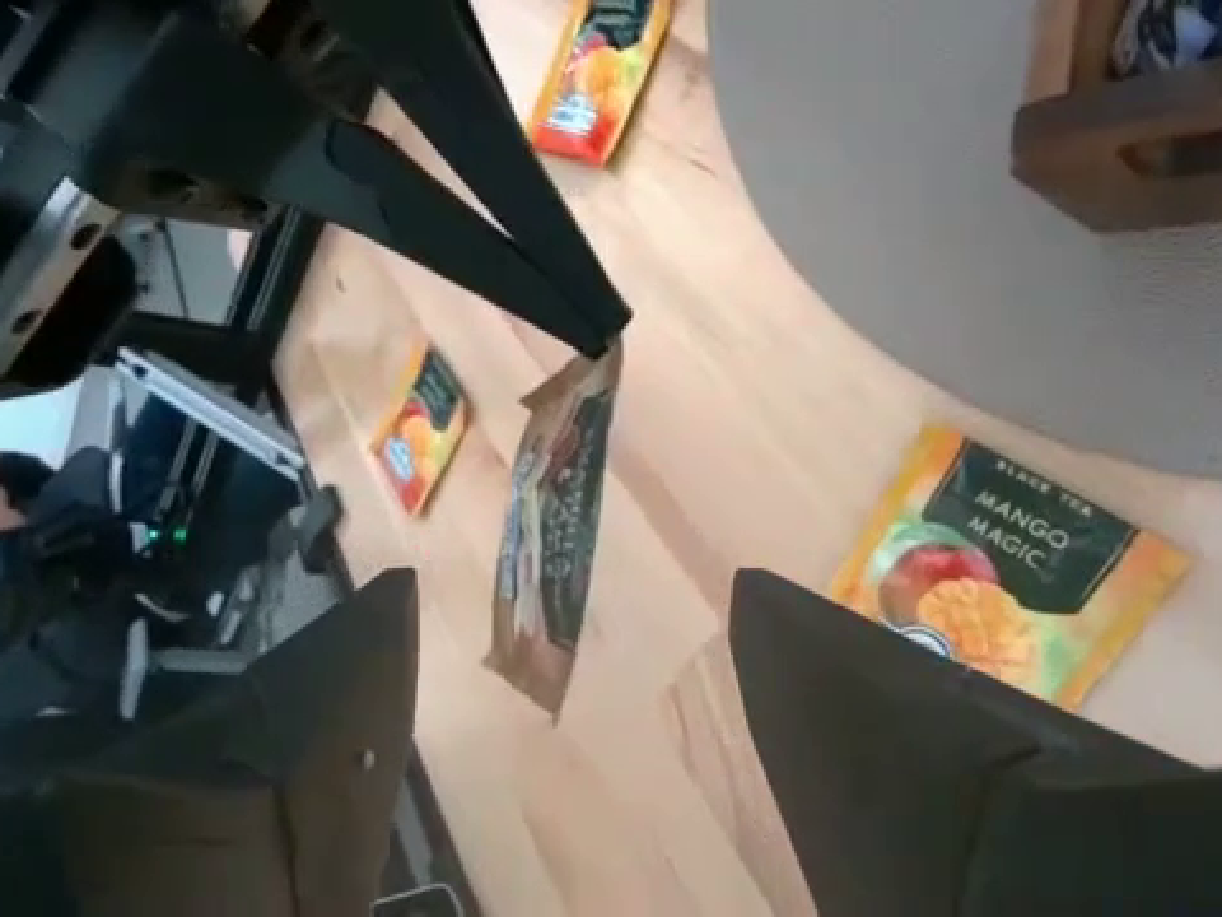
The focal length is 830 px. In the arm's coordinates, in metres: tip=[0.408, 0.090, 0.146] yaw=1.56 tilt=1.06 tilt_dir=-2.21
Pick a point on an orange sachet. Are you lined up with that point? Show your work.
Orange sachet: pixel (1009, 574)
Going straight down, the gripper lands at: (1073, 608)
Gap right in the image ≈ -0.013 m
Gap up in the image ≈ 0.009 m
Image right, in the arm's axes = (cos(yaw), sin(yaw)) = (cos(1.56), sin(1.56)) = (0.011, 1.000)
Image up, in the arm's axes = (-sin(yaw), cos(yaw)) = (-1.000, 0.011)
Move = gap right × image right + gap up × image up = -0.013 × (0.011, 1.000) + 0.009 × (-1.000, 0.011) = (-0.009, -0.013) m
Goal = tip + move = (0.408, 0.090) + (-0.009, -0.013) = (0.399, 0.077) m
Length of the move = √((-0.009)² + (-0.013)²) = 0.016 m
Lined up (within 0.02 m)? 0.016 < 0.02, so yes
